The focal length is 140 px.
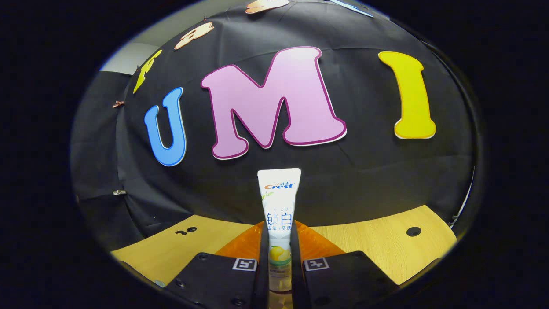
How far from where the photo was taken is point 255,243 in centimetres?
9.2

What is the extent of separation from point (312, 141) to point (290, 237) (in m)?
0.248

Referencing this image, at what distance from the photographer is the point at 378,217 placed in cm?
33.1

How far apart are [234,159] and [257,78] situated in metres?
0.252

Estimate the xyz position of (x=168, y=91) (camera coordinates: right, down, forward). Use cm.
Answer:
(-41.5, -28.0, 38.1)

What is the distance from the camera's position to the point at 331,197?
1.154 feet

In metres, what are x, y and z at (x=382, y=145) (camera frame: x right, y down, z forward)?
(0.264, -0.028, 0.273)

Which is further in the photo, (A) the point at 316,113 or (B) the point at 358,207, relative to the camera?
(B) the point at 358,207

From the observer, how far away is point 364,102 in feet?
0.850

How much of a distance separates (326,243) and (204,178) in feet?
1.497

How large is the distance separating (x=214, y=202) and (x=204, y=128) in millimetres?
317

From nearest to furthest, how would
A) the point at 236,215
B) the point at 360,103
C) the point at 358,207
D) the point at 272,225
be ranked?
the point at 272,225, the point at 360,103, the point at 358,207, the point at 236,215

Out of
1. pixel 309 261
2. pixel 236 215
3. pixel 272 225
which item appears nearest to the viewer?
pixel 309 261

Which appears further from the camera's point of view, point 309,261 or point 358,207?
point 358,207

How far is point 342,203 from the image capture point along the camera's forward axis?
0.349 m

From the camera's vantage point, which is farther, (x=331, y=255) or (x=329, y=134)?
(x=329, y=134)

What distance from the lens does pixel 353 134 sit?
0.288m

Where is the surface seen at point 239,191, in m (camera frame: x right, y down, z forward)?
(-0.109, 0.131, 0.423)

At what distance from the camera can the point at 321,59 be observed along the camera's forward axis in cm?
25.4

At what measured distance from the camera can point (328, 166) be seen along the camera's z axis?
1.067 ft

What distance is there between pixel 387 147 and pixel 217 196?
0.562 metres

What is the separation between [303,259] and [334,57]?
0.410 metres

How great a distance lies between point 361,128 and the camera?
0.912ft
